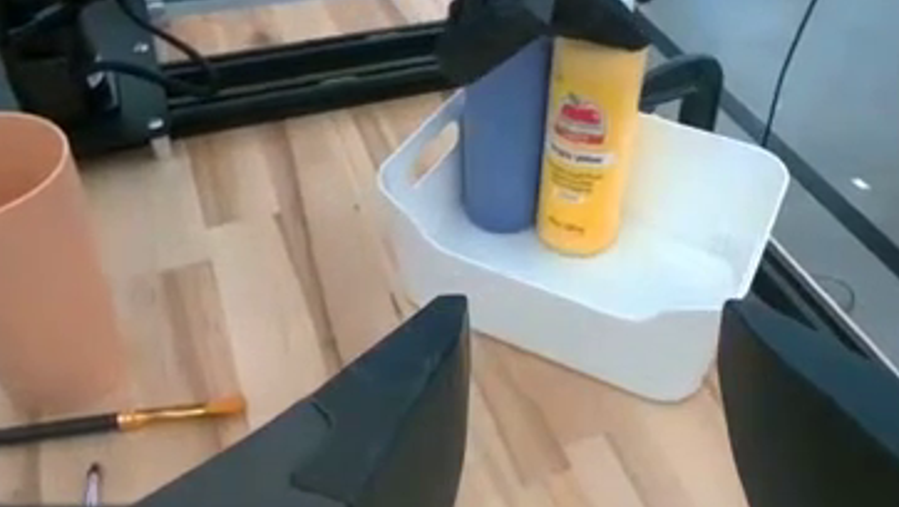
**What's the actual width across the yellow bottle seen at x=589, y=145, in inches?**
1.9 inches

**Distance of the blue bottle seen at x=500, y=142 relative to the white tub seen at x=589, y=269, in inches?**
3.9 inches

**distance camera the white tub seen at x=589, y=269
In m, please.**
0.486 meters

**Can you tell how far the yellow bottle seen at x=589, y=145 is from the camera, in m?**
0.427 meters

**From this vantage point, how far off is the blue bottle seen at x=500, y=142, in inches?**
17.4 inches

